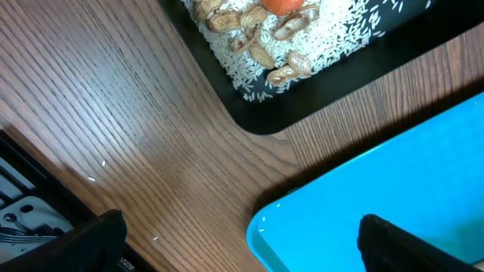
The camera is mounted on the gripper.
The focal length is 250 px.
Q: Where's the black tray @ [420, 29] relative to you, gripper frame, all three ways in cm?
A: Right 13 cm, up 7 cm, forward 12 cm
